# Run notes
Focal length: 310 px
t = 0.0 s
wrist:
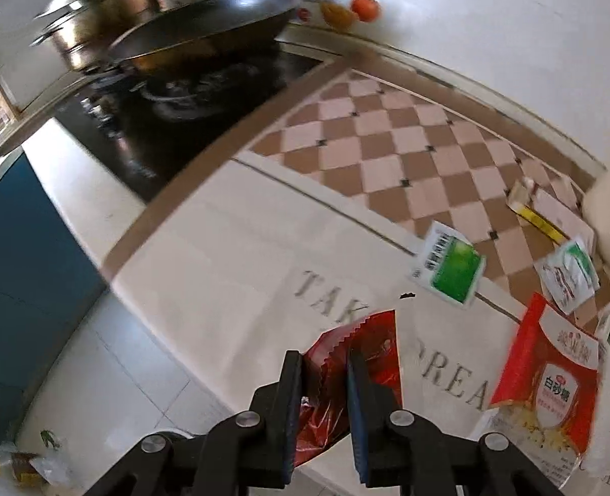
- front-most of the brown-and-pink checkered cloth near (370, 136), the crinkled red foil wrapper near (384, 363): crinkled red foil wrapper
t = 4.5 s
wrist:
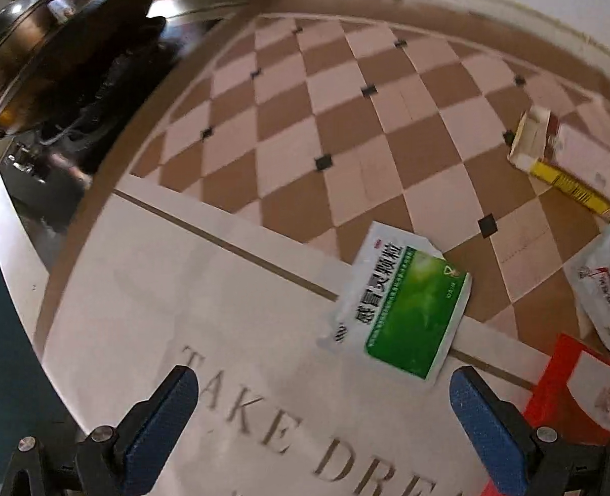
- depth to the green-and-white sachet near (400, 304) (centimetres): 18.4
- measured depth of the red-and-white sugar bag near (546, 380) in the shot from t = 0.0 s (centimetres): 23.1
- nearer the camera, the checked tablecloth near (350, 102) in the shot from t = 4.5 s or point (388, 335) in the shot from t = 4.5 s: point (388, 335) in the shot from t = 4.5 s
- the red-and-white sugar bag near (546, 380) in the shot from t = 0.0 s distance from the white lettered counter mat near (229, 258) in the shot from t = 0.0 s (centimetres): 36.8
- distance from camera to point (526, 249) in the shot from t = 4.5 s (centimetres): 17.5
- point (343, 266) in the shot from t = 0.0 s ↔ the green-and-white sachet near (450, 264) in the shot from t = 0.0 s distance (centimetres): 11.7
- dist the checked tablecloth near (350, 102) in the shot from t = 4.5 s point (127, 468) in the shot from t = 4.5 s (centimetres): 28.2
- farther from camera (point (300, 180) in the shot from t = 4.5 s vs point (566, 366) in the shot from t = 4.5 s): point (300, 180) in the shot from t = 4.5 s
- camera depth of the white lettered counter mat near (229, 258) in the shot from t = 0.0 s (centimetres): 32.0
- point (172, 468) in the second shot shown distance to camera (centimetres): 17.7
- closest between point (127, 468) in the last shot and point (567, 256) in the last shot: point (127, 468) in the last shot
